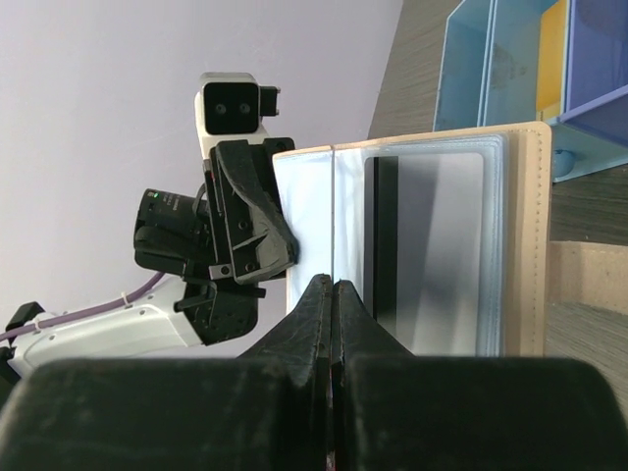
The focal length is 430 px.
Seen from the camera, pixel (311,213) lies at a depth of 21.4 cm.
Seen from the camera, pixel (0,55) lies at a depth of 69.1 cm.
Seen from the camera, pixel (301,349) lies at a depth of 8.2 cm.
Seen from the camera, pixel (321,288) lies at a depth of 12.5 cm.
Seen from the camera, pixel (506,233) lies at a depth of 13.3 cm.
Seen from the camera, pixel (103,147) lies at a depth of 74.3 cm.
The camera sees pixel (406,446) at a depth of 3.0 cm.
